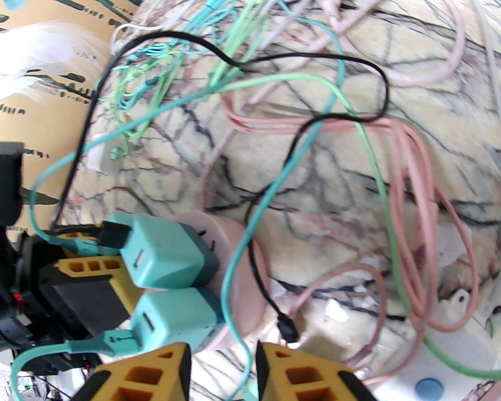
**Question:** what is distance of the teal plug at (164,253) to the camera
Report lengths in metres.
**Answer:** 0.126 m

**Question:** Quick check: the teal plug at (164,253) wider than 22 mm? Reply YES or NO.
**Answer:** YES

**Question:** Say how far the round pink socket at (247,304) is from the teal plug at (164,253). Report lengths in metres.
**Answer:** 0.060 m

